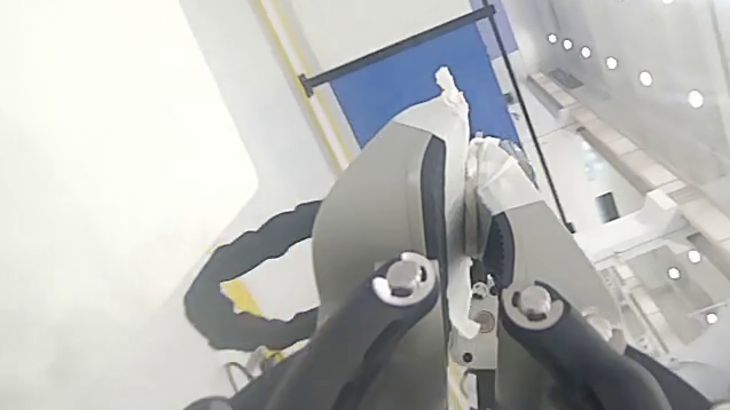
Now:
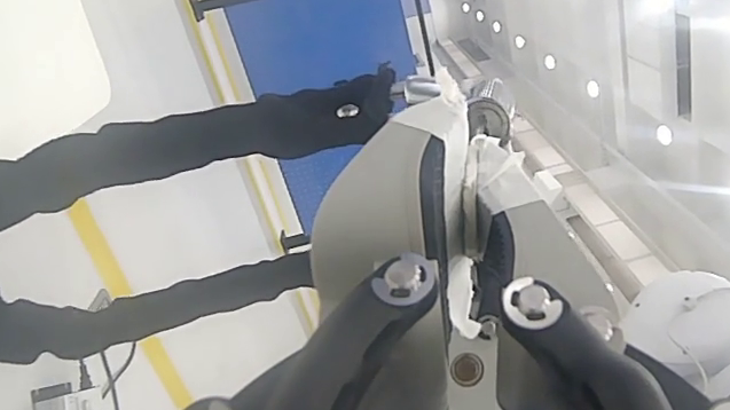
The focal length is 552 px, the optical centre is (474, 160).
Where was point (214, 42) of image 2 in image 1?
[325, 114]
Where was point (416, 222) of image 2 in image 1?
moved
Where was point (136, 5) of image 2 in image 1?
[258, 90]
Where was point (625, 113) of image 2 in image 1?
out of view
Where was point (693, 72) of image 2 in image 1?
out of view
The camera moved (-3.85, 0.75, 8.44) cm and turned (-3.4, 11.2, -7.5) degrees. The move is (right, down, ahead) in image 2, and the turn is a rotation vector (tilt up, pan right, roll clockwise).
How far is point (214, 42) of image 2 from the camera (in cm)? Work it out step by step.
Match in image 1: (325, 114)
Lens distortion: small
With the camera's turn undone = (325, 114) rotated by (3.4, -11.2, 7.5) degrees = (210, 48)
Shift in y = 48 - 42 = 6 px, too small to triangulate
Estimated depth ~ 296.7 cm
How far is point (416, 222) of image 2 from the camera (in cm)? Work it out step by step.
Match in image 1: it moved, so can't triangulate
Estimated depth ~ 10.5 cm
